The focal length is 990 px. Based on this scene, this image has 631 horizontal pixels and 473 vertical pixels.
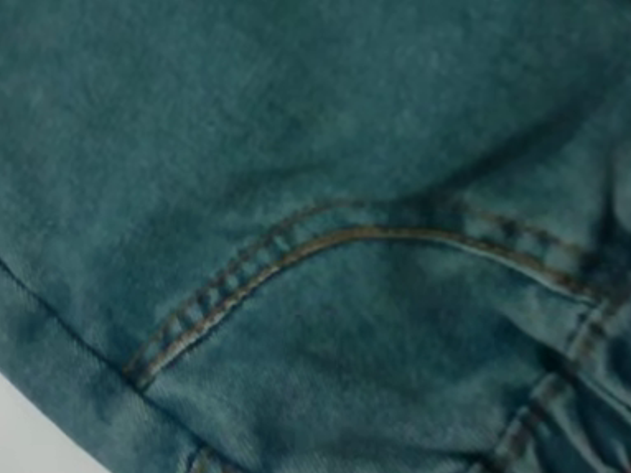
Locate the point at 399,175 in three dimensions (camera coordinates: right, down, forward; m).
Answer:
(0.019, -0.014, 0.225)

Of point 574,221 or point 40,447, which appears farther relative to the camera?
point 40,447

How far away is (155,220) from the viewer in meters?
0.25

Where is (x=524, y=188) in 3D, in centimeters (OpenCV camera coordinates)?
(4.4, -1.0, 21.3)

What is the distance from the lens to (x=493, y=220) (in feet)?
0.70

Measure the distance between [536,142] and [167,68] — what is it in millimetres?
96

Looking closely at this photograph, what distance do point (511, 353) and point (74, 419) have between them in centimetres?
11.2

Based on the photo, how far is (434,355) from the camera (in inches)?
8.61

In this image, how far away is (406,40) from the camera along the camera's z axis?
0.746 feet

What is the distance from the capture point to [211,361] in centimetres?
24.0

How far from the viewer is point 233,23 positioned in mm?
246

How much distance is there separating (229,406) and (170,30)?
96mm

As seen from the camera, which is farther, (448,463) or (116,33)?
(116,33)

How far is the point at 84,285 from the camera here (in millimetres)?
258

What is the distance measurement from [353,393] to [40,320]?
9.1 centimetres

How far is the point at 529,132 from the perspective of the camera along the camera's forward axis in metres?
0.22

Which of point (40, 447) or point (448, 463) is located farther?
point (40, 447)

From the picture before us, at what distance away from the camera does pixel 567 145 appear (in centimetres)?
21.2

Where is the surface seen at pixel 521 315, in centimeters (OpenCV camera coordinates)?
(4.3, 1.6, 21.2)

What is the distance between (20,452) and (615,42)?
0.18 metres
